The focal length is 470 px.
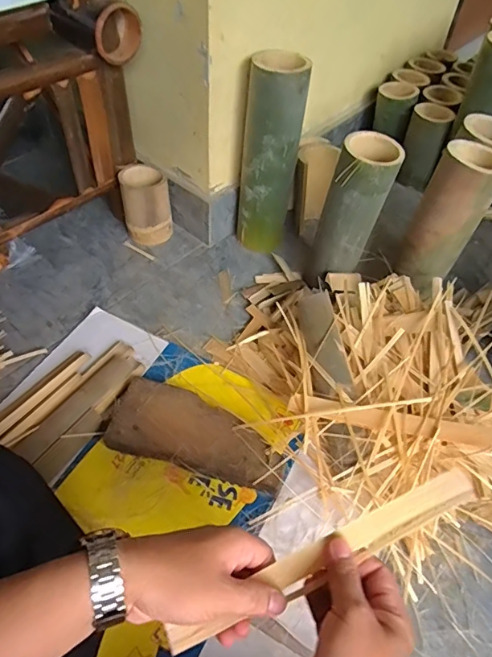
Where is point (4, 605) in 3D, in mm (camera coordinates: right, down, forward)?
(-155, 177, 305)

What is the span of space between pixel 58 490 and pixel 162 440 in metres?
0.147

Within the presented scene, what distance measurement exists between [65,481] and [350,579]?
405 mm

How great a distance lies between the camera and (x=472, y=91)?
2.921 ft

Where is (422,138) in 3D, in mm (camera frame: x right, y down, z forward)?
(388, -418, 1043)

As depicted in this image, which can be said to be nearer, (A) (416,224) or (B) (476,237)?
(A) (416,224)

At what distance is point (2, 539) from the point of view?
0.363 meters

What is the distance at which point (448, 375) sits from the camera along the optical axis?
64.2 centimetres

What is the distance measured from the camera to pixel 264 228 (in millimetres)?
884

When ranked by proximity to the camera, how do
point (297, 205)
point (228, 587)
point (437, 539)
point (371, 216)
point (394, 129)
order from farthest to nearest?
point (394, 129) → point (297, 205) → point (371, 216) → point (437, 539) → point (228, 587)

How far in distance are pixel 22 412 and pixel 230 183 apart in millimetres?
523

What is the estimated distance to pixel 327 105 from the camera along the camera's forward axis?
3.373 feet

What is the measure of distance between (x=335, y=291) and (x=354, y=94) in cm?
58.9

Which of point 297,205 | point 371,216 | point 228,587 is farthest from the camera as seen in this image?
point 297,205

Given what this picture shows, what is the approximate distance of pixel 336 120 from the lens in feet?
3.527

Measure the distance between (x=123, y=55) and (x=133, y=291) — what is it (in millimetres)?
369

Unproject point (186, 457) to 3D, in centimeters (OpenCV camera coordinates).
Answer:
(-7.6, 16.6, 61.1)

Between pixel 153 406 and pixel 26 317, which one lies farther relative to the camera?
pixel 26 317

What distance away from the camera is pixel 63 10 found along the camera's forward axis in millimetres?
699

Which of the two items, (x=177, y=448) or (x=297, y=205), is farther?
(x=297, y=205)

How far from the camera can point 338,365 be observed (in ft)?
2.191

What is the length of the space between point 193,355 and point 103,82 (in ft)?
1.486

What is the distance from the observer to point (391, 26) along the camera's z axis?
1.039m
